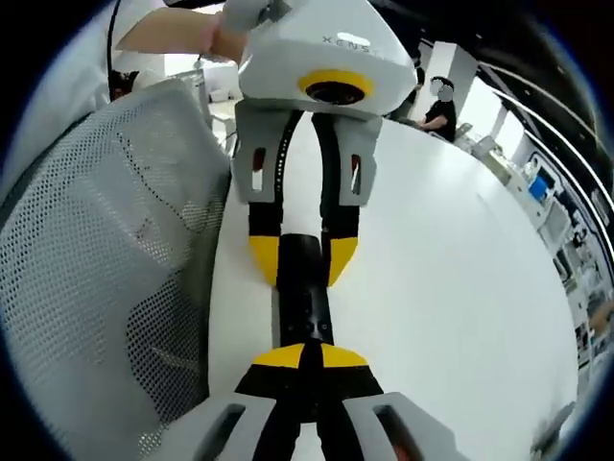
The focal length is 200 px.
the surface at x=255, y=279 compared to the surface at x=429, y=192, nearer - the surface at x=255, y=279
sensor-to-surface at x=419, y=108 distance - 2228 mm
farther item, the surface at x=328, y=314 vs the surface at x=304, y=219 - the surface at x=304, y=219
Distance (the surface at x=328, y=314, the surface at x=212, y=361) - 94 mm
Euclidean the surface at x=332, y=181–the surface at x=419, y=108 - 3405 mm
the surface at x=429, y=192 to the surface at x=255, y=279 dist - 330 mm
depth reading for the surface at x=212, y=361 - 117 mm
